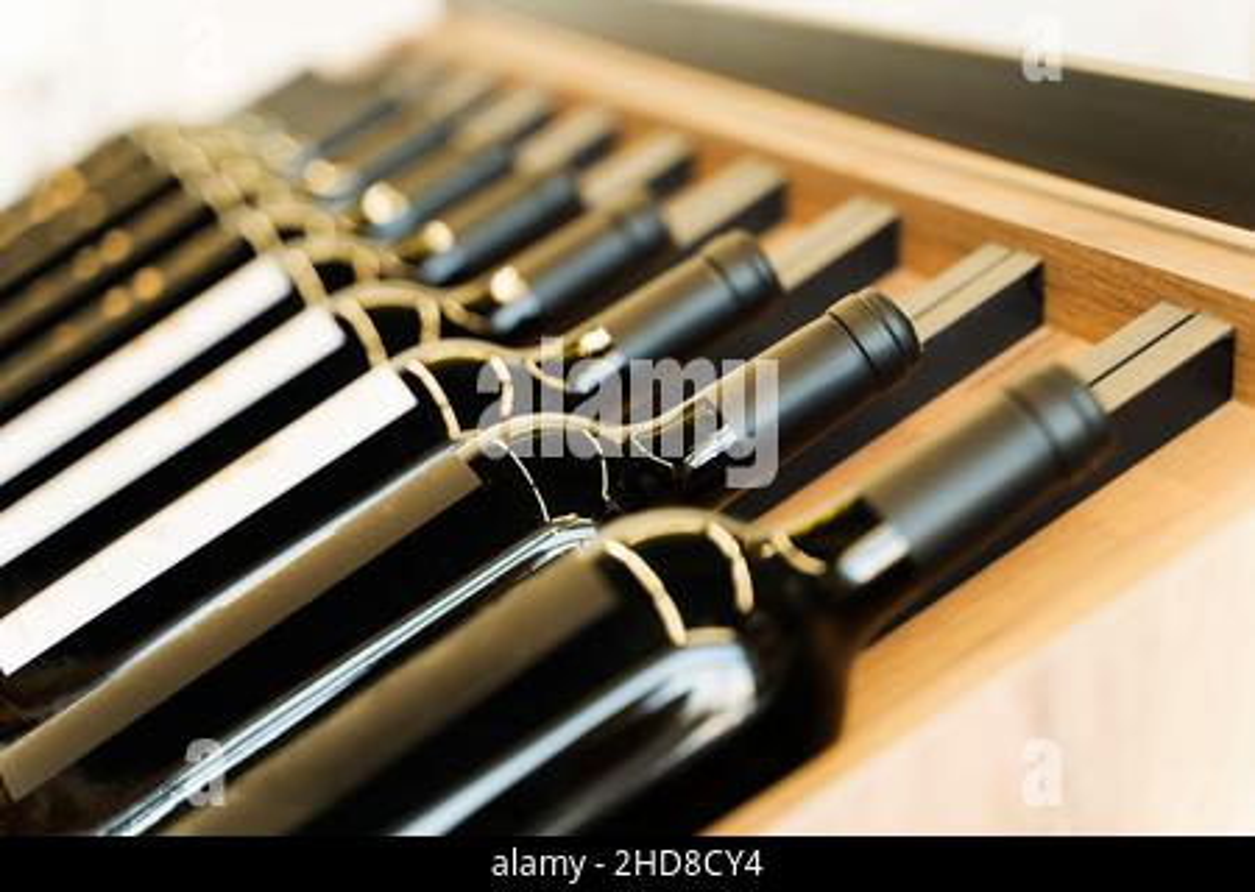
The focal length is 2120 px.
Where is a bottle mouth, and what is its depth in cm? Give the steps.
Location: (1066, 416)
Edge pixels: (1033, 374), (1097, 461)
Size in the image = √((1097 − 1033)² + (461 − 374)²) = 108 px
True size ≈ 2.5 cm
Distance = focal length × true size ÷ size in the image = 2120 × 2.5 ÷ 108 = 49.1 cm
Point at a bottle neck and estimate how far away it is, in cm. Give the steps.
Location: (955, 497)
Edge pixels: (832, 583), (1094, 400)
Size in the image = √((1094 − 832)² + (583 − 400)²) = 320 px
True size ≈ 7.4 cm
Distance = focal length × true size ÷ size in the image = 2120 × 7.4 ÷ 320 = 49.0 cm
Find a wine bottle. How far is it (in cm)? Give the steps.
Location: (662, 653)
Edge pixels: (168, 829), (1105, 444)
Size in the image = √((1105 − 168)² + (829 − 444)²) = 1013 px
True size ≈ 23.4 cm
Distance = focal length × true size ÷ size in the image = 2120 × 23.4 ÷ 1013 = 49.0 cm
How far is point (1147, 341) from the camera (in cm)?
58.9
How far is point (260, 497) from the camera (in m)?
0.581
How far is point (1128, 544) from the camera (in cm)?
53.6
